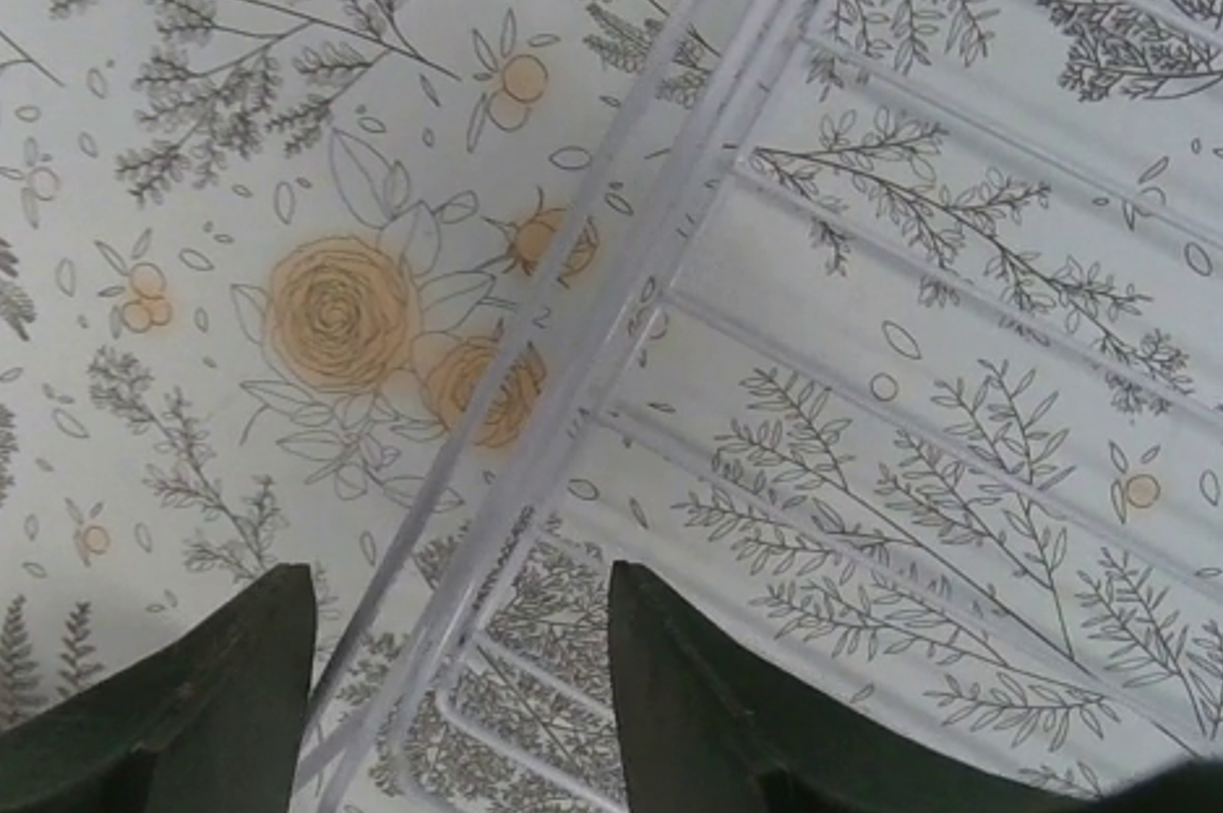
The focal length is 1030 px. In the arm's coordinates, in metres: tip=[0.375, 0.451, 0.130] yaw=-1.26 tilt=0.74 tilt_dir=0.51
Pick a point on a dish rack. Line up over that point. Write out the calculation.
Dish rack: at (822, 462)
Spot straight below the gripper: (540, 469)
Offset right in the picture ≈ 0.067 m
Offset up in the picture ≈ 0.004 m
Picture right, in the arm's axes = (cos(yaw), sin(yaw)) = (cos(-1.26), sin(-1.26)) = (0.306, -0.952)
Picture up, in the arm's axes = (-sin(yaw), cos(yaw)) = (0.952, 0.306)
Move = offset right × picture right + offset up × picture up = 0.067 × (0.306, -0.952) + 0.004 × (0.952, 0.306) = (0.024, -0.063) m
Target = tip + move = (0.375, 0.451) + (0.024, -0.063) = (0.399, 0.388) m
Length of the move = √(0.024² + (-0.063)²) = 0.067 m
Lined up already (within 0.02 m)? 0.067 ≥ 0.02, so no
